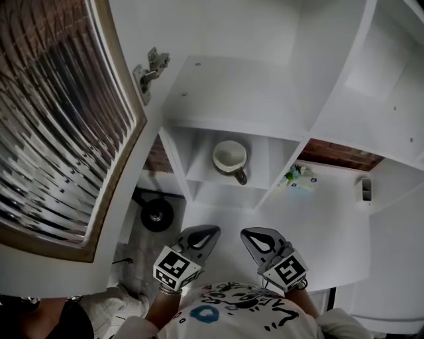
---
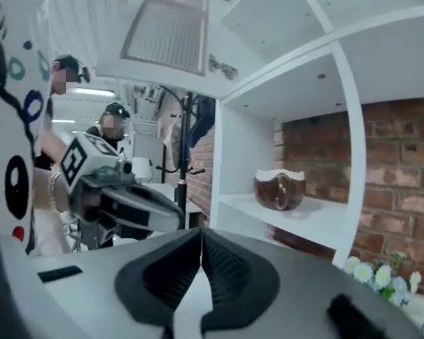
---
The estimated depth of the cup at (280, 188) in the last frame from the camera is twenty-one centimetres.
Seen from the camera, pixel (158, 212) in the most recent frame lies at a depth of fifteen centimetres.
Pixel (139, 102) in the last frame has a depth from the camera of two hundred eighty-seven centimetres.
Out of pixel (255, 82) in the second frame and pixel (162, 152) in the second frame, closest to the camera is pixel (255, 82) in the second frame.
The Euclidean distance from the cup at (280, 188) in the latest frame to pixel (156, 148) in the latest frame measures two hundred twenty-six centimetres.
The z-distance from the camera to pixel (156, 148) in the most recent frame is two hundred seventeen centimetres.
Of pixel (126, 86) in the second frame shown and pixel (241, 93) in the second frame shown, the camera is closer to pixel (241, 93) in the second frame shown.
